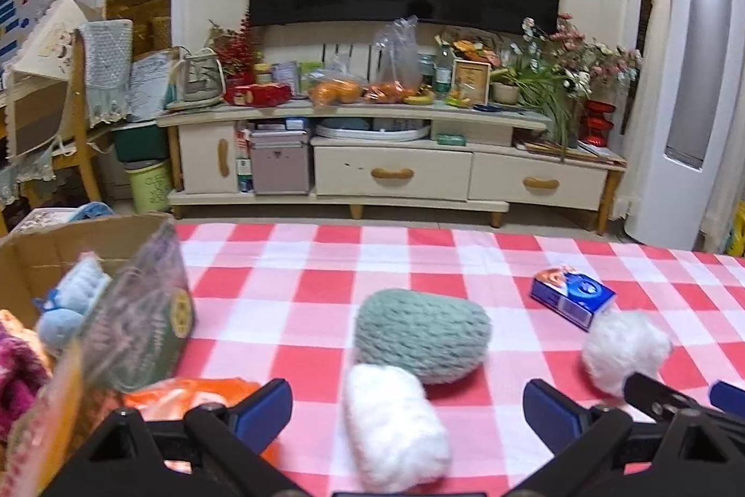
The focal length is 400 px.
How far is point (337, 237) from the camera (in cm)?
43.8
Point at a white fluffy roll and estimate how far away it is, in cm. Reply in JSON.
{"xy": [401, 443], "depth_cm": 18.5}
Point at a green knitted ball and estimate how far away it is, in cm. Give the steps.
Pixel: (436, 336)
Edges: (355, 326), (486, 348)
Size in pixels = sqrt((486 - 355)^2 + (348 - 326)^2) = 133 px
True size ≈ 8.7 cm
Distance = focal length * true size / size in pixels = 400 * 8.7 / 133 = 26.2 cm
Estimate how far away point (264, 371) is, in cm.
27.4
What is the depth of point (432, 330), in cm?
24.1
